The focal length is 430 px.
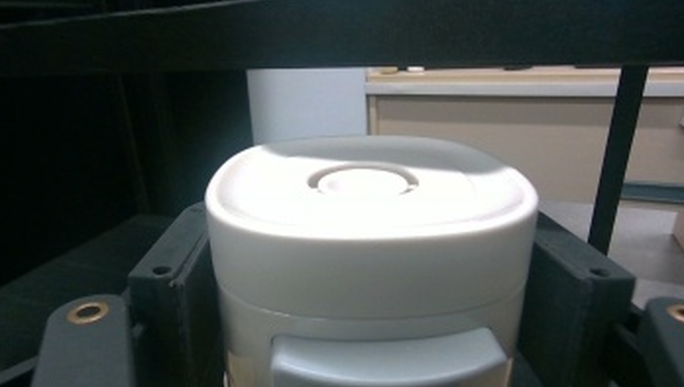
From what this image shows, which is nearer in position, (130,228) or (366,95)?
(130,228)

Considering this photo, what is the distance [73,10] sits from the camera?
1.352m

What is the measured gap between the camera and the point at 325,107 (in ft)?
5.422

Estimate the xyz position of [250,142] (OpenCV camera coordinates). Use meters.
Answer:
(-0.346, -0.192, 1.598)

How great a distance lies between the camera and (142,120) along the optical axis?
60.02 inches

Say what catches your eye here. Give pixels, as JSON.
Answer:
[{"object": "canister", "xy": [372, 219]}]

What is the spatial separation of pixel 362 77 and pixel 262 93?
1.398 feet

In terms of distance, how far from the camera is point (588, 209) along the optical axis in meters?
1.438

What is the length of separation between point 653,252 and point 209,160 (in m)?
1.590

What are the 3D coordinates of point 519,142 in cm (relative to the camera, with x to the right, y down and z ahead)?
(59.5, -17.1, 146.6)

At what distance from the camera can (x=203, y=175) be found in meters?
1.711

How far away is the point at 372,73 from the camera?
1.591 m

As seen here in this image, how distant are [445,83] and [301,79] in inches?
21.18

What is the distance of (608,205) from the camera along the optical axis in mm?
300

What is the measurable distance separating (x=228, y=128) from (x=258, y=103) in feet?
0.679

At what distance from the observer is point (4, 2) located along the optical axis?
1.148 metres

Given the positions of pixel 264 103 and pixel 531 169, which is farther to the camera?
pixel 264 103

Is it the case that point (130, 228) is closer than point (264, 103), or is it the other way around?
point (130, 228)
